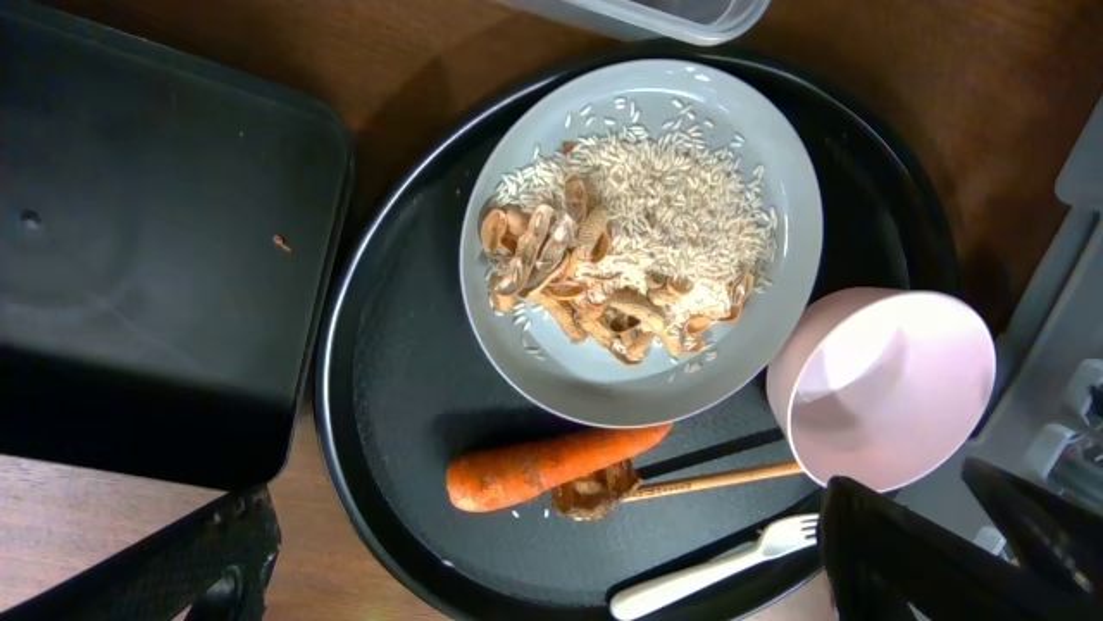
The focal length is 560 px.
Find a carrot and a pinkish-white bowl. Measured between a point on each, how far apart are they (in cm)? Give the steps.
Carrot: pixel (500, 476), depth ≈ 29.7 cm
Pinkish-white bowl: pixel (883, 368), depth ≈ 34.3 cm
Offset in the image plane ≈ 23.7 cm
Depth offset = 34.3 - 29.7 = 4.6 cm
Total distance = √(offset in the image plane² + depth offset²) = √(23.7² + 4.6²) = 24.1 cm
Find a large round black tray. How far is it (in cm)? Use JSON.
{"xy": [419, 404], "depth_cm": 30.6}
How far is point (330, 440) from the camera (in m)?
0.28
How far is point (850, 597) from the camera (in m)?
0.09
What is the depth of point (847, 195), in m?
0.31
